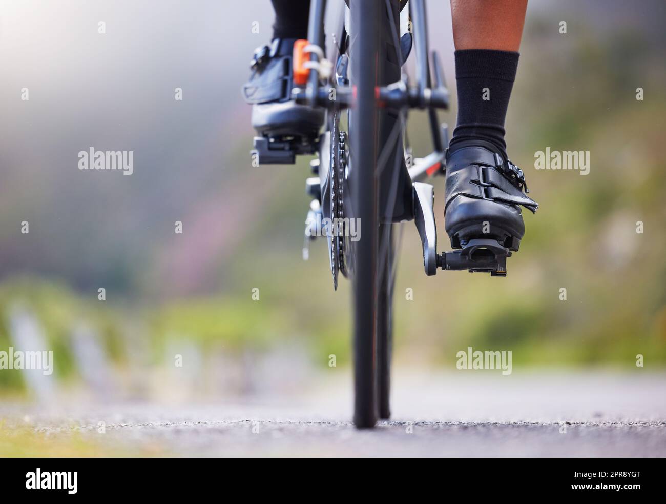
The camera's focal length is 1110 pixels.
(1) From this vantage point, how far off is the shoe strap at pixel [485, 178]?
A. 1.22 m
B. 2.52 m
Solution: A
(2) Please compute the straight-line distance between the cycling shoe at pixel [484, 197] and the shoe strap at pixel [485, 178].
Solution: 0.03 m
(3) Camera-to-black sock at pixel [482, 96] range?
A. 1.27 m
B. 0.85 m
Solution: A
